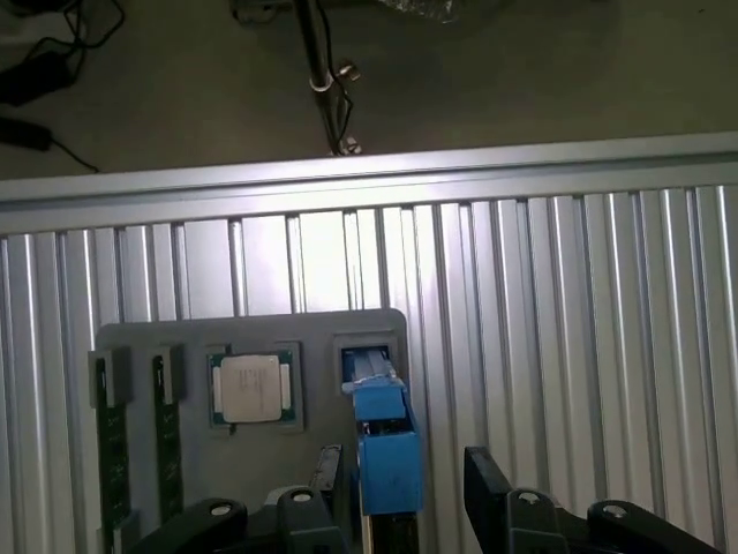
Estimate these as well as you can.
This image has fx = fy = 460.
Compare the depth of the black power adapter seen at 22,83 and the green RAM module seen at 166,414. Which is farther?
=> black power adapter
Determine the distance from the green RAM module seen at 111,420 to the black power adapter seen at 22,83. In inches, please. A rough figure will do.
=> 51
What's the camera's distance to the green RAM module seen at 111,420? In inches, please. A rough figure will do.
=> 11
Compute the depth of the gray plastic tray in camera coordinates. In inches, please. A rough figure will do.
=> 12
